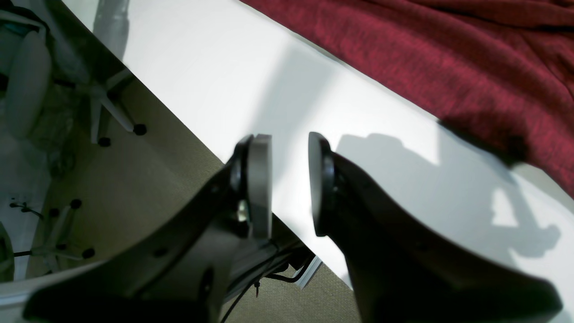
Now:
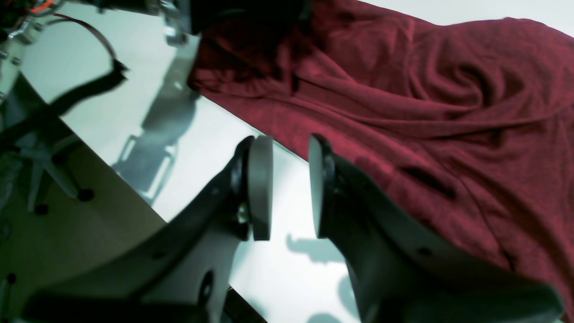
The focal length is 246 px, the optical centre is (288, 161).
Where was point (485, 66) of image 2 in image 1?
out of view
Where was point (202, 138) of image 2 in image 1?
[237, 48]
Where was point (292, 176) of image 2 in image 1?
[338, 88]
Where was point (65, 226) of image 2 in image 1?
[126, 157]
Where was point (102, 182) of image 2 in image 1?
[153, 117]
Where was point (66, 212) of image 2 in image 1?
[125, 144]
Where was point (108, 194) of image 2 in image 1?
[158, 129]
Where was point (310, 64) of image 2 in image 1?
out of view
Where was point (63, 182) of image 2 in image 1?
[120, 117]
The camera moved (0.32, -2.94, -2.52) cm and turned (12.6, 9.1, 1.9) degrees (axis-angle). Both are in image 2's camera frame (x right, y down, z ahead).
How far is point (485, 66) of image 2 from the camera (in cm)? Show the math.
Match in image 1: out of view, so can't triangulate
Depth ≈ 21.5 cm
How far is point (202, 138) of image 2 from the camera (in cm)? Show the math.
Match in image 1: (237, 48)
Lens distortion: small
Corrected for the turn = (237, 48) rotated by (-12.6, -9.1, -1.9) degrees = (197, 107)
Parallax in y = 107 - 138 = -31 px
Pixels from centre = 107 - 161 = -54 px
Depth = (focal length · move down - pixels from centre · move ahead) / parallax = (246 · (-2.94) - (-54) · (-2.52)) / (-31) = (-723.24 - 136.08) / (-31) = -859.32 / (-31) = 27.7 cm
